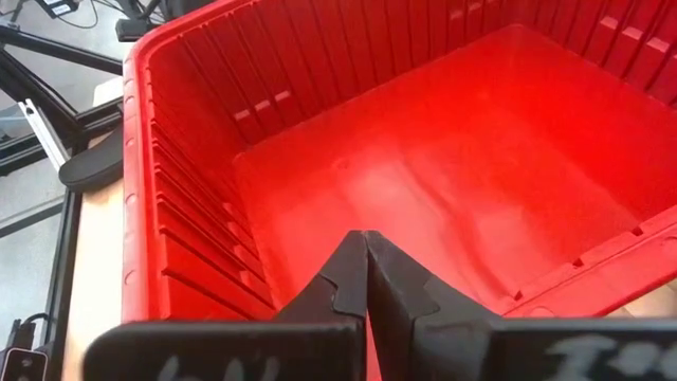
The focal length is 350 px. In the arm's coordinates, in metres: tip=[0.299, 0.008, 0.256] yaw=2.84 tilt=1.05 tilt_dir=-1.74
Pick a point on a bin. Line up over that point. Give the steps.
Bin: pixel (455, 125)
Going straight down, the gripper lands: below the image
Gap right in the image ≈ 0.098 m
Gap up in the image ≈ 0.319 m
Image right, in the arm's axes = (cos(yaw), sin(yaw)) = (cos(2.84), sin(2.84)) = (-0.955, 0.297)
Image up, in the arm's axes = (-sin(yaw), cos(yaw)) = (-0.297, -0.955)
Move = gap right × image right + gap up × image up = 0.098 × (-0.955, 0.297) + 0.319 × (-0.297, -0.955) = (-0.188, -0.276) m
Goal = tip + move = (0.299, 0.008) + (-0.188, -0.276) = (0.111, -0.268) m
Length of the move = √((-0.188)² + (-0.276)²) = 0.334 m
Already lined up (within 0.02 m)? 0.334 ≥ 0.02, so no
